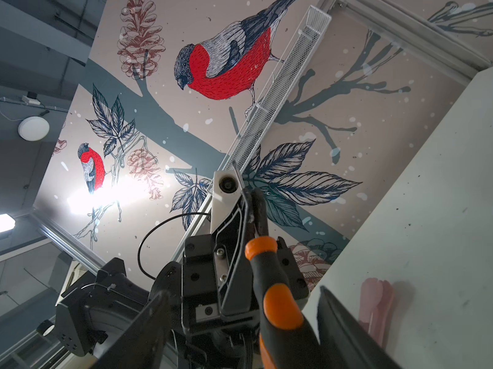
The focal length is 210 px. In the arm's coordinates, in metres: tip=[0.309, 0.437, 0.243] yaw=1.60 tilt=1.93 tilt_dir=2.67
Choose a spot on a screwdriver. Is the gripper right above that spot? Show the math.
Screwdriver: at (279, 310)
Where the gripper would land: (263, 318)
Error right in the image ≈ 0.007 m
Error up in the image ≈ -0.002 m
Image right, in the arm's axes = (cos(yaw), sin(yaw)) = (cos(1.60), sin(1.60)) = (-0.029, 1.000)
Image up, in the arm's axes = (-sin(yaw), cos(yaw)) = (-1.000, -0.029)
Move = error right · image right + error up · image up = 0.007 · (-0.029, 1.000) + (-0.002) · (-1.000, -0.029) = (0.002, 0.007) m
Target = tip + move = (0.309, 0.437) + (0.002, 0.007) = (0.311, 0.444) m
Length of the move = √(0.002² + 0.007²) = 0.007 m
Lined up (within 0.02 m)? 0.007 < 0.02, so yes
